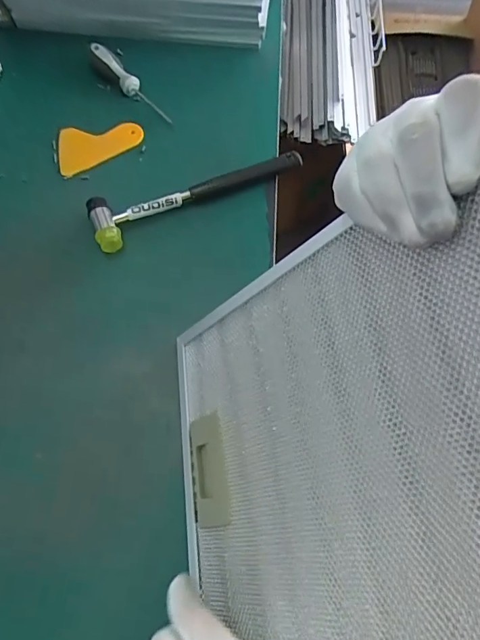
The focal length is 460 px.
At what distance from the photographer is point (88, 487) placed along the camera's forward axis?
16.95 inches

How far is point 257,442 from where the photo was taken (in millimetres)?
341

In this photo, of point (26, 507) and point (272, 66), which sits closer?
point (26, 507)

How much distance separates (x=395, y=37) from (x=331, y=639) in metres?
1.253

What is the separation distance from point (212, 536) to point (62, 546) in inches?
6.02

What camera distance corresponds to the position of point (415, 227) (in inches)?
9.11

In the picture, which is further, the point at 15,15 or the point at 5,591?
the point at 15,15

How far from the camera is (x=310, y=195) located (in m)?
1.211

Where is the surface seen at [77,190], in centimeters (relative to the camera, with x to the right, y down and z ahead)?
(-18.9, -15.0, 53.2)

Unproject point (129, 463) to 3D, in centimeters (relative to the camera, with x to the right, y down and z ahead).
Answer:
(-10.4, 13.5, 43.2)

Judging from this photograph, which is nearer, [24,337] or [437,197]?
[437,197]

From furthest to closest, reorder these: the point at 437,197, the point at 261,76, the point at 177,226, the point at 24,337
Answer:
1. the point at 261,76
2. the point at 177,226
3. the point at 24,337
4. the point at 437,197

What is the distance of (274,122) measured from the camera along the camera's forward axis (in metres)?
0.855

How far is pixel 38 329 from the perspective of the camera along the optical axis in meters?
0.466

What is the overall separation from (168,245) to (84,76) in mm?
268

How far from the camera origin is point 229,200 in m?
0.519

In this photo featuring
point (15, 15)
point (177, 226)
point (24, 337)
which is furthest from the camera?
point (15, 15)

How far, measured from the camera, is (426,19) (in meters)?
1.126

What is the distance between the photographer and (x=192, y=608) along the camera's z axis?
1.018 ft

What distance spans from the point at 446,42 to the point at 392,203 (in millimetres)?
1155

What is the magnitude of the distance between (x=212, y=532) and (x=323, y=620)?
0.383 ft

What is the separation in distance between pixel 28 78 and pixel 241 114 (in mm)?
353

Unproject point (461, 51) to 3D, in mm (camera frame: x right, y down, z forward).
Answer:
(545, -660, 1129)
